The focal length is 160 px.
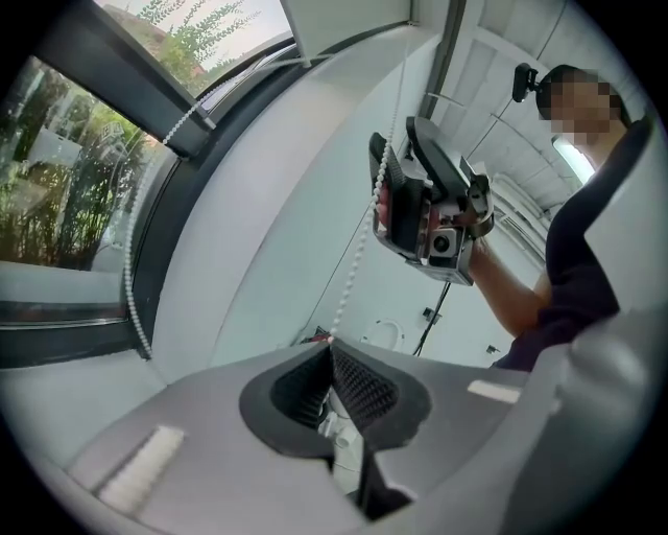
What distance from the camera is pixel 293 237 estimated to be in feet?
1.056

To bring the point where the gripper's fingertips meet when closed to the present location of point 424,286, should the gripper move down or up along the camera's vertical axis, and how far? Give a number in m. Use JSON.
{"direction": "down", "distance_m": 0.191}

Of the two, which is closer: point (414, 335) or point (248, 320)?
point (248, 320)

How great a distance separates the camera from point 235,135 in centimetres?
26.9

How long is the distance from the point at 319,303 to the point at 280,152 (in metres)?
1.376

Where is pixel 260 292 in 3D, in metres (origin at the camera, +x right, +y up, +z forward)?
(-0.142, -0.056, 0.305)

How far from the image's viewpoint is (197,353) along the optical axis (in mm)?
247

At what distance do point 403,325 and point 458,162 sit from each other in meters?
1.752

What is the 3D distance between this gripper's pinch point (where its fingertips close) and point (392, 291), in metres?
1.646

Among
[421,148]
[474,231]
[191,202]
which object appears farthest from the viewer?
[191,202]

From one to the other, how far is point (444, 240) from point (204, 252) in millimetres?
383

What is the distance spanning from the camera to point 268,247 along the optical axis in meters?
0.256

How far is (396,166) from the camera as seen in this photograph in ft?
0.481

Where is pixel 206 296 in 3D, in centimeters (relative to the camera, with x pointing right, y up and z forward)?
(-23.4, -6.0, 25.1)

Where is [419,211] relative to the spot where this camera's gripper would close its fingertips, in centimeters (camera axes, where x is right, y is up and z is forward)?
(9.6, 11.5, 5.4)

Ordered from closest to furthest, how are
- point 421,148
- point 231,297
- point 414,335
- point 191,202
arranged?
point 421,148 → point 231,297 → point 191,202 → point 414,335

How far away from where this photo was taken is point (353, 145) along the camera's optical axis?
1.045 feet

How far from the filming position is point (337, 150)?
0.907 feet

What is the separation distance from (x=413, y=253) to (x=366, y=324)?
1.558 m

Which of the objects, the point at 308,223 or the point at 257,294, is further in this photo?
the point at 308,223

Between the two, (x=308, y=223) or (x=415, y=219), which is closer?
(x=415, y=219)

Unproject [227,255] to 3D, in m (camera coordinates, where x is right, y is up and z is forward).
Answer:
(-0.180, 0.016, 0.249)

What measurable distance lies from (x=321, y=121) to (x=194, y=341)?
0.514m

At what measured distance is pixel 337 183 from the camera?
1.197 feet

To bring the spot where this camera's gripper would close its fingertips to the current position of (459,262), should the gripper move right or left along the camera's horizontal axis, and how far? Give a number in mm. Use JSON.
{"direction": "right", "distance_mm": 119}

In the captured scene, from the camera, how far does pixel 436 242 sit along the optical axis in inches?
5.70

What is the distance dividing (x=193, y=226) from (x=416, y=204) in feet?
1.361
